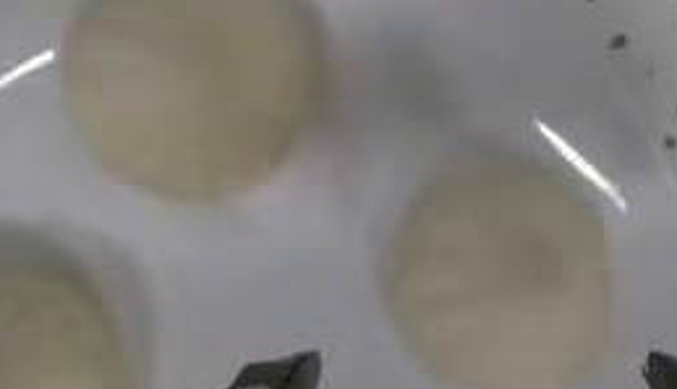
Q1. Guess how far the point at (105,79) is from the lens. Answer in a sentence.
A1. The photo places the point at (105,79) at a depth of 29.6 cm.

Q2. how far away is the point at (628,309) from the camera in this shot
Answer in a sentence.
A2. As far as I can tell, the point at (628,309) is 31.6 cm from the camera.

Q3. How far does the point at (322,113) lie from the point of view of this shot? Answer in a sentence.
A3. From where the picture was taken, the point at (322,113) is about 30.8 cm away.

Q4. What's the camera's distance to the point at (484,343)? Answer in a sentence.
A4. The camera is separated from the point at (484,343) by 31.1 cm.

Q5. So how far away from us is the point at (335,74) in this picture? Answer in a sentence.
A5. The point at (335,74) sits 30.9 cm from the camera.

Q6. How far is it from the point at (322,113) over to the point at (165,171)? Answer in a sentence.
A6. Between the point at (322,113) and the point at (165,171), the distance is 5.7 cm.

